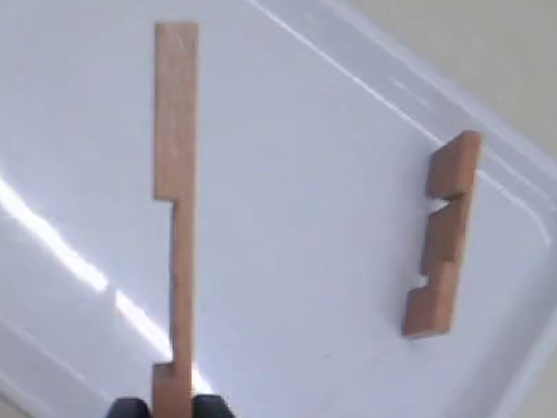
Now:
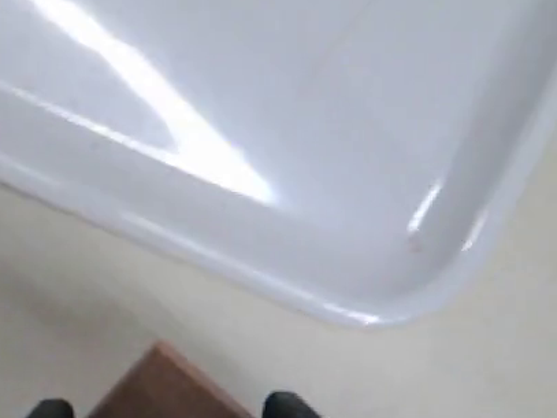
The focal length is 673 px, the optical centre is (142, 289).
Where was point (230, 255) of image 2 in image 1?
out of view
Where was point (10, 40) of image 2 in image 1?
[110, 366]
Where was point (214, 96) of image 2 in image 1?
out of view
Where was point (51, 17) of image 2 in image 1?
[139, 357]
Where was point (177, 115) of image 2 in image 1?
out of view
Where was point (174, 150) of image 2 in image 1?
out of view
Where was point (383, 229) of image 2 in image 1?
out of view
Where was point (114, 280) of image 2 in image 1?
out of view
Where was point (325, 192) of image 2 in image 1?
out of view
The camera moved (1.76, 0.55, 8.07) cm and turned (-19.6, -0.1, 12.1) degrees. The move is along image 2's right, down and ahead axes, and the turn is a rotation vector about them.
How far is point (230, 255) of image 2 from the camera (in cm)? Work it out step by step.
Match in image 1: out of view, so can't triangulate
Estimated depth ~ 17.9 cm
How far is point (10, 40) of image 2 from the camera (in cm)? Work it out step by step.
Match in image 1: (110, 366)
Lens distortion: small
With the camera's turn undone = (110, 366) rotated by (19.6, 0.1, -12.1) degrees = (103, 140)
Shift in y = 140 - 40 = 100 px
Pixels from centre = 140 - 289 = -149 px
Depth = (focal length * move down - pixels from centre * move ahead) / shift = (673 * 0.55 - (-149) * 8.07) / 100 = (370.15 - (-1202.43)) / 100 = 1572.58 / 100 = 15.7 cm
